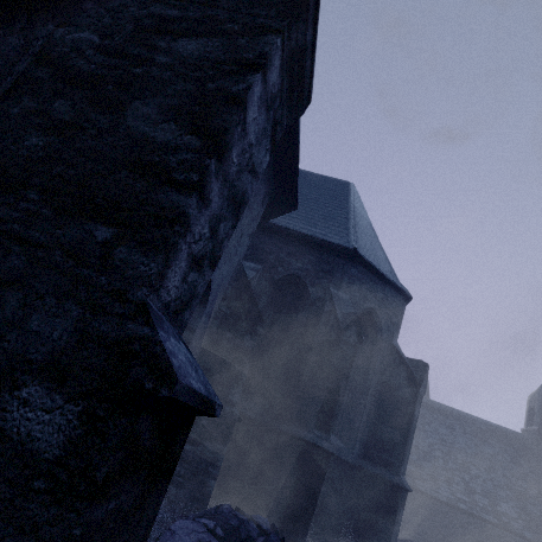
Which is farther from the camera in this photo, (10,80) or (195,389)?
(10,80)

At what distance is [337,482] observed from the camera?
31.6ft

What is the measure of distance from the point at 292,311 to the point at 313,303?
2.15 ft

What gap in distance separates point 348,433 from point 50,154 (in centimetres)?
1066

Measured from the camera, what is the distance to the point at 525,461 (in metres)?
25.6

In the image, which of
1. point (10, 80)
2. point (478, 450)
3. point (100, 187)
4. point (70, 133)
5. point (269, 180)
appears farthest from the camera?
point (478, 450)

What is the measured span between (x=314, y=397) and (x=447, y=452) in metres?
20.2

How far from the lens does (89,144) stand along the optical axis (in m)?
1.53

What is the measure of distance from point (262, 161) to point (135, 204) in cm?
92

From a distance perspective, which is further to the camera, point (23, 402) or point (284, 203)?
point (284, 203)

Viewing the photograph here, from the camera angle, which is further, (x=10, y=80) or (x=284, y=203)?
(x=284, y=203)

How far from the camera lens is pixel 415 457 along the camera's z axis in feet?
76.4

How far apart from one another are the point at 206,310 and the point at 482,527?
70.8 ft

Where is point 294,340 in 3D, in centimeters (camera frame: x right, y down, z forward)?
(59, 189, 1041)

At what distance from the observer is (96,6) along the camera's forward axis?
0.99m

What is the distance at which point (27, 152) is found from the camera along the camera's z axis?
153 cm

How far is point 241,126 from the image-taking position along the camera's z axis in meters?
1.64

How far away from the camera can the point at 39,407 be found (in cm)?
110

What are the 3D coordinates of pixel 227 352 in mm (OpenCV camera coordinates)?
(-931, 1680, 7761)

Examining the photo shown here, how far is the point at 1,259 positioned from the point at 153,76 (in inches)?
40.0

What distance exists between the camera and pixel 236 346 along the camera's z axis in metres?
7.85

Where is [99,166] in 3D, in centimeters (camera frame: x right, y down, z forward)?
(-70, -43, 148)

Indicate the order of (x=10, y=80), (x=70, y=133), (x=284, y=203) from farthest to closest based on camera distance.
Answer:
(x=284, y=203), (x=10, y=80), (x=70, y=133)
